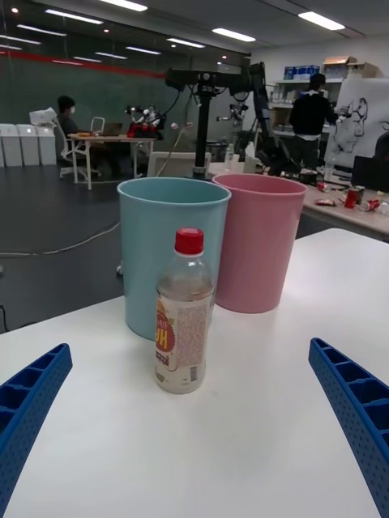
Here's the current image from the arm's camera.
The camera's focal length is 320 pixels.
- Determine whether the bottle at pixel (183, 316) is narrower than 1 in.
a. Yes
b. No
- b
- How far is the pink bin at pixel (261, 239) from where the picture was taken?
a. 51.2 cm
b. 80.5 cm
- a
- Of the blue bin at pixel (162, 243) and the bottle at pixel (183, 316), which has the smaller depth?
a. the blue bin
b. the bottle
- b
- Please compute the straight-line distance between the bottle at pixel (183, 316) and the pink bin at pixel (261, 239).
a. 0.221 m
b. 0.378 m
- a
